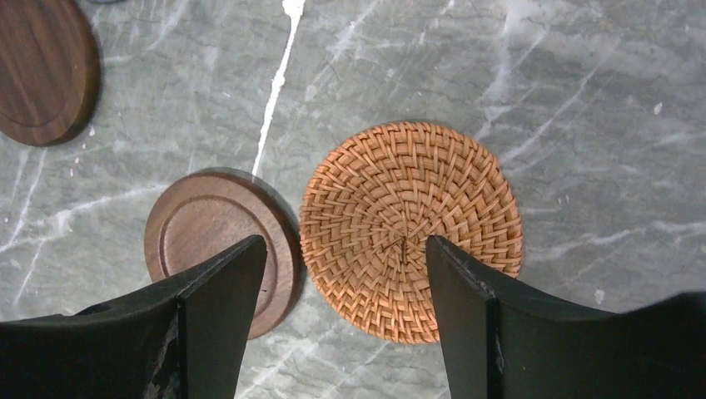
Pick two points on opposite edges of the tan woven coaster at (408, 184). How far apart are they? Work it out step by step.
Real size ≈ 9.7 cm
Opposite edges: (324, 296), (493, 155)
Size in pixels = √((493 − 324)² + (296 − 155)²) = 220 px
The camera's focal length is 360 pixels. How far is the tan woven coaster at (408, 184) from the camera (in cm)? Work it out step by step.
Depth = focal length × real size ÷ size in pixels = 360 × 9.7 ÷ 220 = 15.9 cm
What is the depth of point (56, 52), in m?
0.187
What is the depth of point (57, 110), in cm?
19.3
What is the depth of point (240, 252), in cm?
12.0
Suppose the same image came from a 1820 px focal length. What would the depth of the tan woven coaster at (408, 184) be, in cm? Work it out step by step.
Depth = focal length × real size ÷ size in pixels = 1820 × 9.7 ÷ 220 = 80.2 cm
